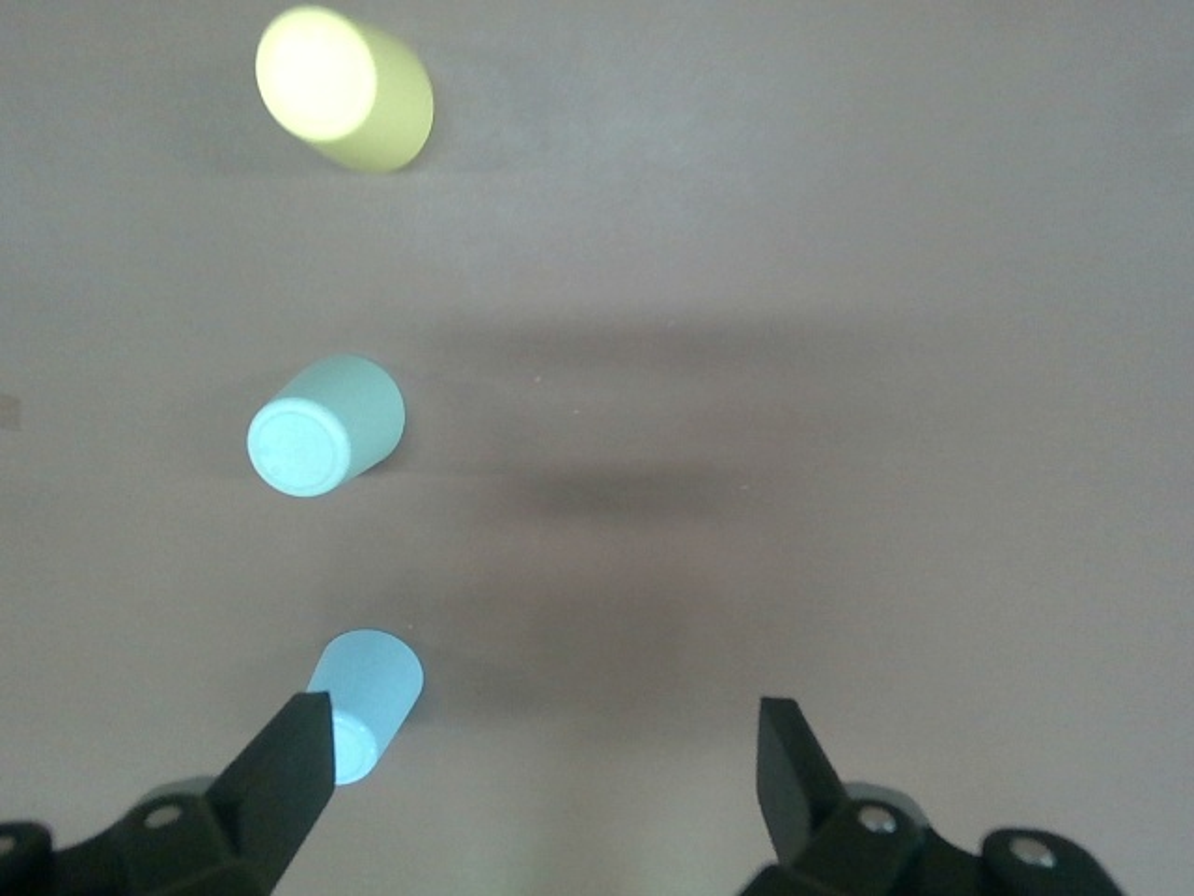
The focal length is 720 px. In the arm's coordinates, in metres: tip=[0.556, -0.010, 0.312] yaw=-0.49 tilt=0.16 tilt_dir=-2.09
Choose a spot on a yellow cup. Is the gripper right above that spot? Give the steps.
Yellow cup: pixel (342, 83)
Going straight down, the gripper lands at: (582, 410)
Error right in the picture ≈ -0.107 m
Error up in the picture ≈ 0.177 m
Picture right, in the arm's axes = (cos(yaw), sin(yaw)) = (cos(-0.49), sin(-0.49)) = (0.882, -0.471)
Picture up, in the arm's axes = (-sin(yaw), cos(yaw)) = (0.471, 0.882)
Move = error right × picture right + error up × picture up = -0.107 × (0.882, -0.471) + 0.177 × (0.471, 0.882) = (-0.011, 0.207) m
Goal = tip + move = (0.556, -0.010) + (-0.011, 0.207) = (0.545, 0.197) m
Length of the move = √((-0.011)² + 0.207²) = 0.207 m
Lined up (within 0.02 m)? 0.207 ≥ 0.02, so no
